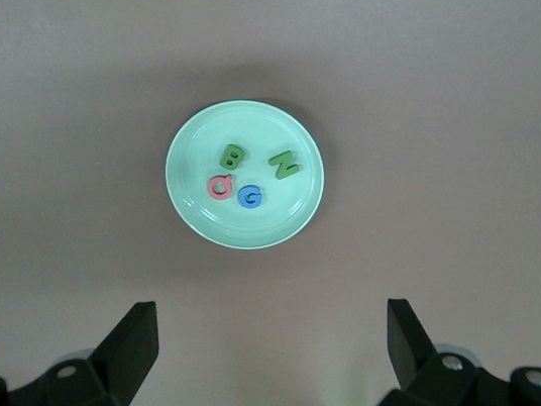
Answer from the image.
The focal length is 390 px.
### would the green plate be more than 3 inches across
Reply YES or NO.
YES

